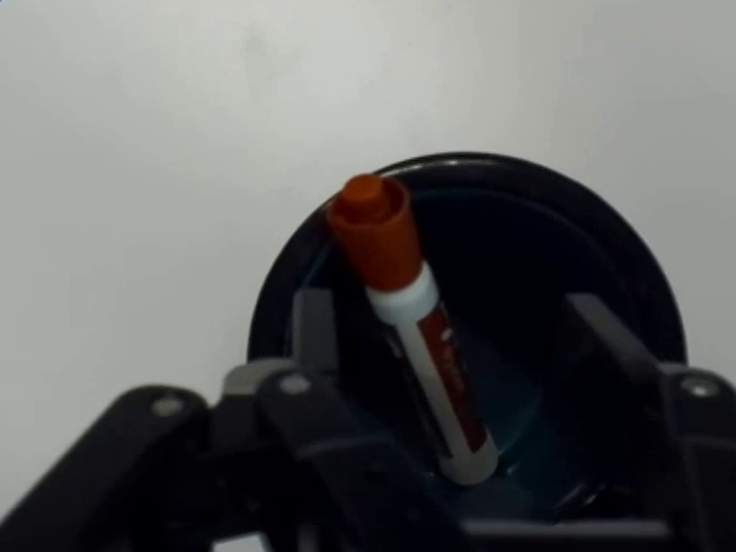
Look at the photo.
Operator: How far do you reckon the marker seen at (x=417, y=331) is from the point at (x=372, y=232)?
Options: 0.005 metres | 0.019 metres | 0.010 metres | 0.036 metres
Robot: 0.036 metres
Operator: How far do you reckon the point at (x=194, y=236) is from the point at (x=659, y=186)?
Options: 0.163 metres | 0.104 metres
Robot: 0.163 metres
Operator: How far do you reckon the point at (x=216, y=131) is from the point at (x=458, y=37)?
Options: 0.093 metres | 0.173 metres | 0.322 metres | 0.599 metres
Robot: 0.093 metres
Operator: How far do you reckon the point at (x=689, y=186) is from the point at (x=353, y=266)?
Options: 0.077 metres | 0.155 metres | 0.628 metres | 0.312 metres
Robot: 0.155 metres
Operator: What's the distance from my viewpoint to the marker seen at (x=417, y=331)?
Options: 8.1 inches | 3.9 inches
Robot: 8.1 inches
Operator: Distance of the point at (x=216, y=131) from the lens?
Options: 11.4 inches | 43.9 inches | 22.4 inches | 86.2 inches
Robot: 11.4 inches
